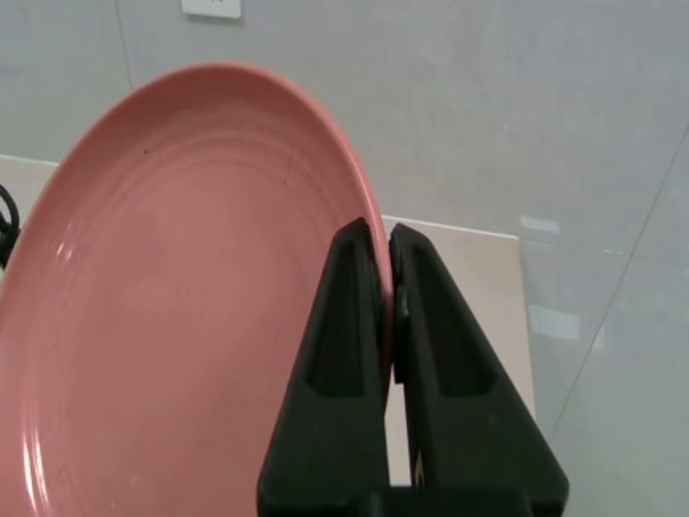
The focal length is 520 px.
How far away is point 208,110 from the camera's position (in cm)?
17.0

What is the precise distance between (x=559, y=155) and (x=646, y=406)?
510 millimetres

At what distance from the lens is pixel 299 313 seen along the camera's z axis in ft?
0.50

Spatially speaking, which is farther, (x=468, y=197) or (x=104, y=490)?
(x=468, y=197)

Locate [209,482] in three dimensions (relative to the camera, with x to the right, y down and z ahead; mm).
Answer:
(-41, 67, 154)

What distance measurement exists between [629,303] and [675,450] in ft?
1.20

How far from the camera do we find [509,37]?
629mm

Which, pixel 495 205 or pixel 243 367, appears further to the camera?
pixel 495 205

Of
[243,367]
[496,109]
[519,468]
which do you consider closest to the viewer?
[519,468]

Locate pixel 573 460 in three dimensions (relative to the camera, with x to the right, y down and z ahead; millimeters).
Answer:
(452, 401, 1028)

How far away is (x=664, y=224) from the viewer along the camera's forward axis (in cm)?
71.5

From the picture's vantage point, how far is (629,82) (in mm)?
625

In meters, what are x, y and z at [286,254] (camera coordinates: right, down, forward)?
(-0.018, -0.001, 0.156)

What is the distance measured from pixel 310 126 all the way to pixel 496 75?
586 millimetres

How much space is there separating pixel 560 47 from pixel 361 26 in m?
0.25

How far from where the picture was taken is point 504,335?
0.59 meters

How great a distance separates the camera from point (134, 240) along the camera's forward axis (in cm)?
18.7

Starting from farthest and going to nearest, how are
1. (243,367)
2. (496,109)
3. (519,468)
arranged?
1. (496,109)
2. (243,367)
3. (519,468)

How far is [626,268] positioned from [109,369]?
77.1 cm

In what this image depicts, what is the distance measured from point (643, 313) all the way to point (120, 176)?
0.83 meters

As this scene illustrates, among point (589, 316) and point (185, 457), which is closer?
point (185, 457)

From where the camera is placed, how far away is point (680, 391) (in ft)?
2.86

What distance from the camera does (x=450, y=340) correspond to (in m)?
0.09
